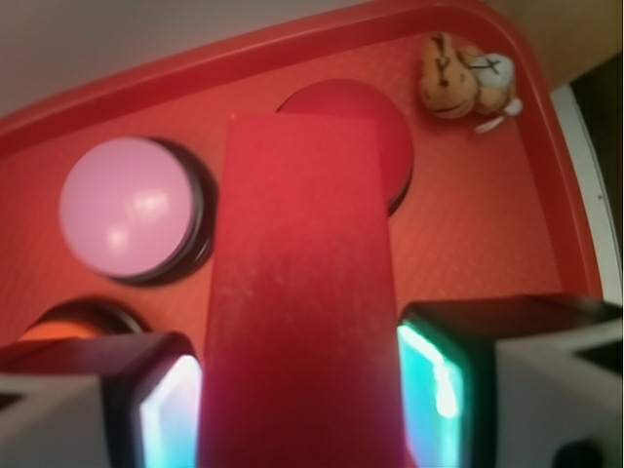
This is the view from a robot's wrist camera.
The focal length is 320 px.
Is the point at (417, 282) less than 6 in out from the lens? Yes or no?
no

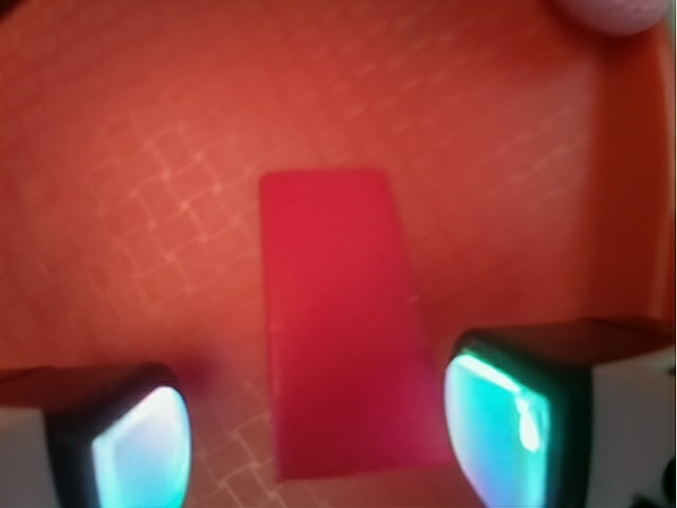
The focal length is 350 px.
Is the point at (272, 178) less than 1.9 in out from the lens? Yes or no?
no

